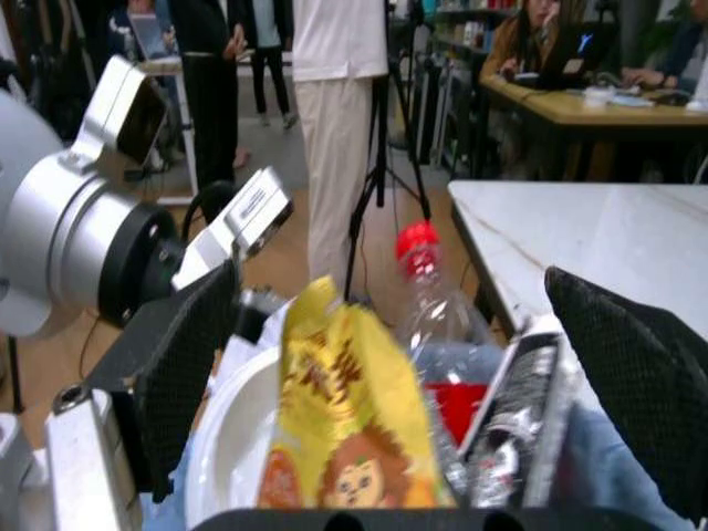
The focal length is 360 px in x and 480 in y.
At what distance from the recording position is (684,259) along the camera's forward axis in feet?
1.536

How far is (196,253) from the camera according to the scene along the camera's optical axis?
0.243m

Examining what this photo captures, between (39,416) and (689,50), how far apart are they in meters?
3.194

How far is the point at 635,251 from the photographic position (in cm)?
48.7

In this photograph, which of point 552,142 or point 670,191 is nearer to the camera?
point 670,191

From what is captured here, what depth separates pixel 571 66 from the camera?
5.628 ft

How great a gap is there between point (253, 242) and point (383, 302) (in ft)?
5.186

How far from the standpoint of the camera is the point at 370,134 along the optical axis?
1243 mm

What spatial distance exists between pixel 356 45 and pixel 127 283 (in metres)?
0.969

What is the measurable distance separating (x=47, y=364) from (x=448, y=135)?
2880 millimetres

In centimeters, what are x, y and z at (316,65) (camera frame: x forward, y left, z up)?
(109.7, 10.2, 46.2)

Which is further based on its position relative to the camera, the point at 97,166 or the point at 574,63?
the point at 574,63

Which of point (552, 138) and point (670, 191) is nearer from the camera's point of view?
point (670, 191)

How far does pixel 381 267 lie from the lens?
2029 mm

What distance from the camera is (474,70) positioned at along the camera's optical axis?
2482mm

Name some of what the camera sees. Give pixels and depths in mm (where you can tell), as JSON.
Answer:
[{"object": "red-capped bottle", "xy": [418, 248], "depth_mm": 219}, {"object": "yellow wrapper", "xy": [343, 431]}]

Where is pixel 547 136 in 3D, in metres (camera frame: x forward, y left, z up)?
(1.450, -0.804, 0.397)

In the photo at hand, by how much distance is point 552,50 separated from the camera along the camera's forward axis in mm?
1645
